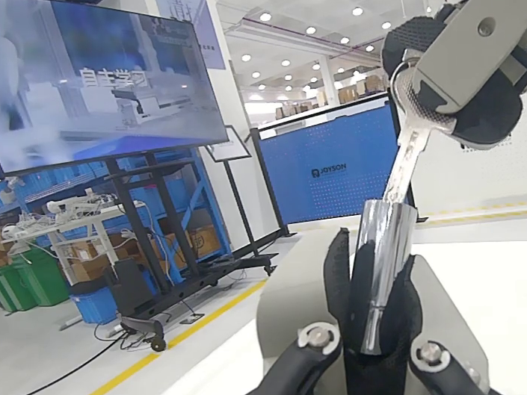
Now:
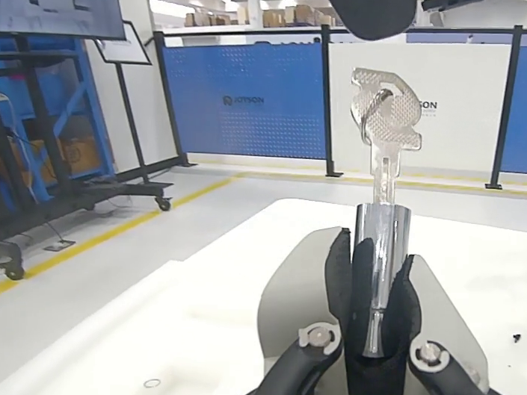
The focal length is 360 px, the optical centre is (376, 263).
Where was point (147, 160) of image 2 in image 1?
[256, 236]
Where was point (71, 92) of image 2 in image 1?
[192, 191]
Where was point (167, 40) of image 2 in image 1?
[262, 134]
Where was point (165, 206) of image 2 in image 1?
[273, 273]
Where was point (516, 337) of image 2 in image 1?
out of view
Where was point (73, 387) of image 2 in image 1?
out of view
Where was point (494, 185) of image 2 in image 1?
out of view
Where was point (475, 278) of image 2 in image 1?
out of view
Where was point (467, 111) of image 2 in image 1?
out of view
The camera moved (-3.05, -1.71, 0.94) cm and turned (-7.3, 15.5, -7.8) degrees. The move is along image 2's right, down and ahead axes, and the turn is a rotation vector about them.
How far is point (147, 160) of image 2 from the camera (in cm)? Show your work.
Same point in image 1: (256, 236)
Lens distortion: too large to triangulate
Estimated depth ≈ 323.0 cm
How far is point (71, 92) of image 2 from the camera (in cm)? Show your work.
Same point in image 1: (192, 191)
Lens distortion: too large to triangulate
Estimated depth ≈ 240.2 cm
